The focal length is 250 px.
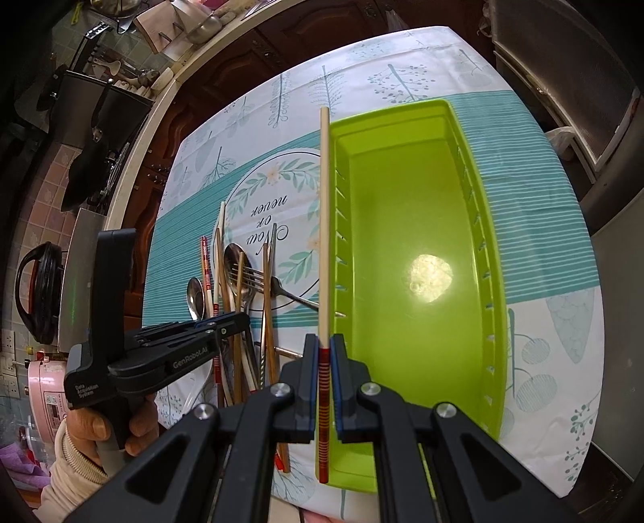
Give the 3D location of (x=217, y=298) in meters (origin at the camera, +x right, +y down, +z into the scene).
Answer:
(-0.121, 0.024, 0.262)

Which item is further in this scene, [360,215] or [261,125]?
[261,125]

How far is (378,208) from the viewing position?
205mm

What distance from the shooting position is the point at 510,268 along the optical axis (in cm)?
14.7

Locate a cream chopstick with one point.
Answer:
(324, 225)

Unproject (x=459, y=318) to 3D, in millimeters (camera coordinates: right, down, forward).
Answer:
(99, 30, 157)

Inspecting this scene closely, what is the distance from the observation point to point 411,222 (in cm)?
18.9

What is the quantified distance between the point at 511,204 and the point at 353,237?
14.3 cm

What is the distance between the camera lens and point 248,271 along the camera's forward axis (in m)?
0.25

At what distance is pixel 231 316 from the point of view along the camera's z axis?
0.21m

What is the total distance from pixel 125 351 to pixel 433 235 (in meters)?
0.24

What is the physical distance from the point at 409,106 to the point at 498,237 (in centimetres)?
13.0

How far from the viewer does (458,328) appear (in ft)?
0.51

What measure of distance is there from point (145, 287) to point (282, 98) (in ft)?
1.44

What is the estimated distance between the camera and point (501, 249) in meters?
0.15

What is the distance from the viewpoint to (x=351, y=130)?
196 millimetres

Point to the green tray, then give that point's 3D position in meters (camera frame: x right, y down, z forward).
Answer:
(495, 282), at (0.102, 0.003, 0.120)

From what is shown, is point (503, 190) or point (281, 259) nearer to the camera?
point (503, 190)

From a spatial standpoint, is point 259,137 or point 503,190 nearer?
point 503,190
